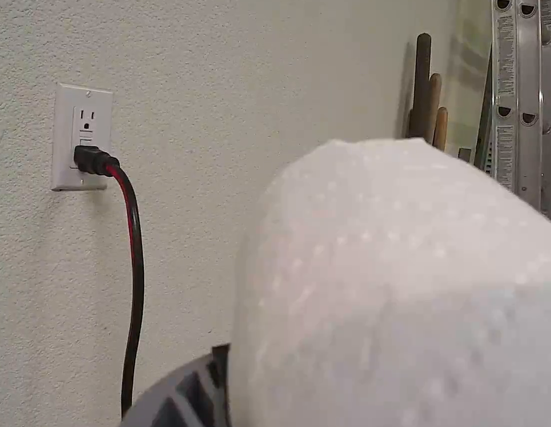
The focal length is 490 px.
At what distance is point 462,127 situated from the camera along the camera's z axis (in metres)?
1.644

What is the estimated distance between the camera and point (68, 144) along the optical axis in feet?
1.691

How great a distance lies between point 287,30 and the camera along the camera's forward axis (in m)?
0.787

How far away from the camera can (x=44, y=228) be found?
514 millimetres

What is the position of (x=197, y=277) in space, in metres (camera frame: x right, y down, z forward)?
(-0.116, 0.094, 0.721)

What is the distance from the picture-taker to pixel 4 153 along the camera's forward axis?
1.523 ft

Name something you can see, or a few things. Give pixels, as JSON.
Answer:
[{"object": "white tissue roll", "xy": [443, 359]}]

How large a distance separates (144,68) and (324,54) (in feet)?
1.344

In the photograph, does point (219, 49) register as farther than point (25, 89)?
Yes

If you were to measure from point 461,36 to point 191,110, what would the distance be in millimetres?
1175

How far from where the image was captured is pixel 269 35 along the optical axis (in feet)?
2.469

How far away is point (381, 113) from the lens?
3.682 feet

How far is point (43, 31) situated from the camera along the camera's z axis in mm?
472

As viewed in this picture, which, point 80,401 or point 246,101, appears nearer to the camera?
point 80,401

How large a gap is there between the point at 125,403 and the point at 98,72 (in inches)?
14.02

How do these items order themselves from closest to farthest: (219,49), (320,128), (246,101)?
(219,49), (246,101), (320,128)

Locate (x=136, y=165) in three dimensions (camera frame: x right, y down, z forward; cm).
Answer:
(-17.2, -6.1, 59.7)

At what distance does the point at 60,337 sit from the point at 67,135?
0.234 metres
